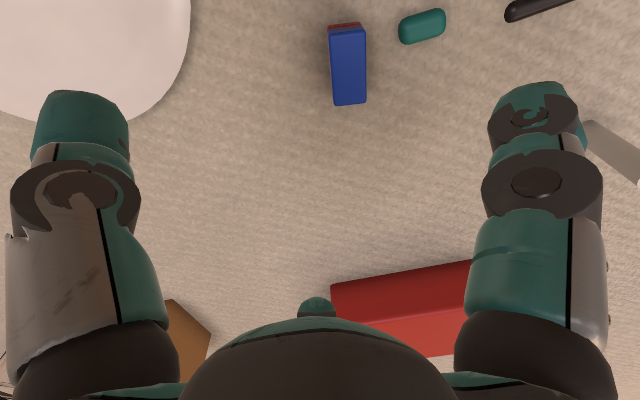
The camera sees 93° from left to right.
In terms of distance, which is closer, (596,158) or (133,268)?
(133,268)

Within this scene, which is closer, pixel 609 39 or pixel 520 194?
pixel 520 194

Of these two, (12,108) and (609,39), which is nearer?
(609,39)

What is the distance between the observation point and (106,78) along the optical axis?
0.918ft

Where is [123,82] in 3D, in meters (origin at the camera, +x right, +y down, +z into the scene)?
(-0.182, -0.109, 0.281)

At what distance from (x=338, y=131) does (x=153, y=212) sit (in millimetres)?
263

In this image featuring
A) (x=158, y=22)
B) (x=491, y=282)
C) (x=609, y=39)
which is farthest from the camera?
(x=609, y=39)

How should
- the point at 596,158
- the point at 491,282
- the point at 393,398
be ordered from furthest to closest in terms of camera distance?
1. the point at 596,158
2. the point at 491,282
3. the point at 393,398

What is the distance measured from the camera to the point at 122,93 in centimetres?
28.6

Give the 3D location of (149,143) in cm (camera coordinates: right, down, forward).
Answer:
(-18.5, -6.1, 32.9)

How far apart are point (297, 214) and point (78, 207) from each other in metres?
0.34

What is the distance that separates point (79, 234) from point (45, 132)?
0.123 feet

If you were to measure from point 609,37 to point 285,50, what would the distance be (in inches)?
11.44

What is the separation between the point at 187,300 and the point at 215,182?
28.0 cm

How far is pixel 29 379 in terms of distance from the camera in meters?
0.05

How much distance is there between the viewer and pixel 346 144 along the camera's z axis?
1.104ft

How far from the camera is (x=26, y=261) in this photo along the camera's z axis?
5.6 centimetres

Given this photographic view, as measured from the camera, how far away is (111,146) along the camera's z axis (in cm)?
8.3

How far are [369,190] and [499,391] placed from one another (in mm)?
339

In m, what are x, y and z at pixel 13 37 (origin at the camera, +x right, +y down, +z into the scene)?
(-0.263, -0.139, 0.260)

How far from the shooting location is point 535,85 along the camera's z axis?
9.1cm

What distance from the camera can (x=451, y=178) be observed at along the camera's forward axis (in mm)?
371

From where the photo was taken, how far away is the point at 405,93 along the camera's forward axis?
300 mm
